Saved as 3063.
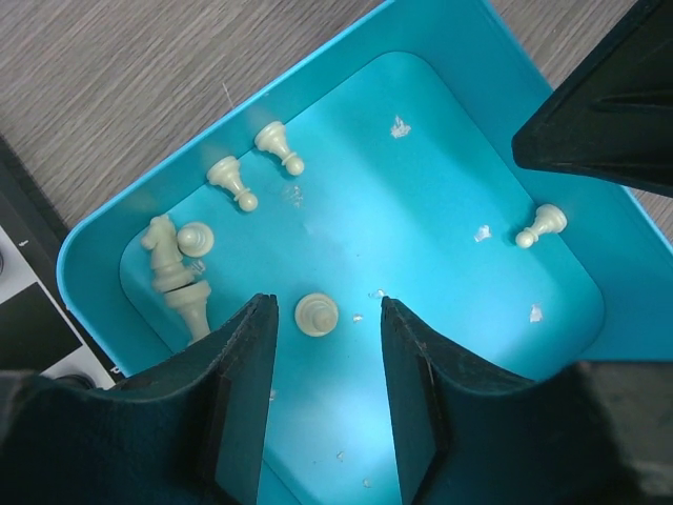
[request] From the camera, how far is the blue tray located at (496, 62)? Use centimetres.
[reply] 16.9
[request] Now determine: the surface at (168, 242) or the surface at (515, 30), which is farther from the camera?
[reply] surface at (515, 30)
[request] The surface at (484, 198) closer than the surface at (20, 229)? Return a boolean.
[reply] False
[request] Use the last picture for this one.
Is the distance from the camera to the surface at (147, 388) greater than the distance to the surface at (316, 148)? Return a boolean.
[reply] False
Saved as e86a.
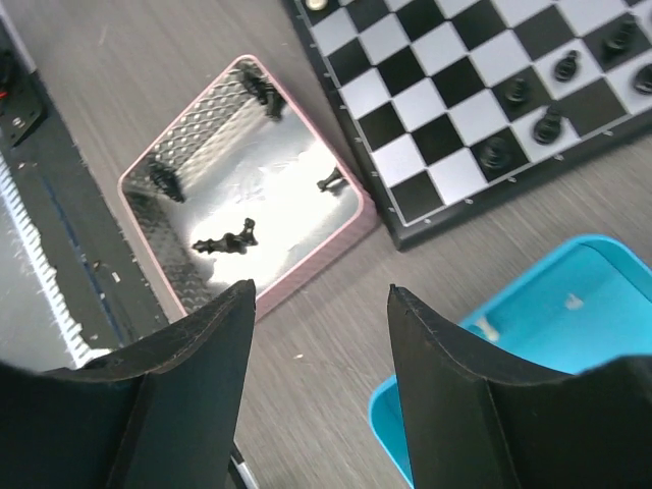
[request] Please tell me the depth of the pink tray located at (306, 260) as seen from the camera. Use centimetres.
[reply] 28.6
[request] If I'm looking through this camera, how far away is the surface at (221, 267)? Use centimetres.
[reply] 36.6
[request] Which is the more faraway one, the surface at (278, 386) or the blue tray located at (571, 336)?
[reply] surface at (278, 386)
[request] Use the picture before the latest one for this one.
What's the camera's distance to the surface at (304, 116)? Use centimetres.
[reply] 19.7
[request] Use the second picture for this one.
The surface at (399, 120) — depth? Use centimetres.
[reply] 30.5
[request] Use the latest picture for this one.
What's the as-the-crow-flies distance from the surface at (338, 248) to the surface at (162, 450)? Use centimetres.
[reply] 24.8
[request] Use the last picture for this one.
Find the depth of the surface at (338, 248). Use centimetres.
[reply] 31.0
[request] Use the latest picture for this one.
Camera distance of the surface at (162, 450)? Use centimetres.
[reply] 6.7
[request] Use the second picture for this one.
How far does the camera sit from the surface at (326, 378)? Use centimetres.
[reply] 32.5
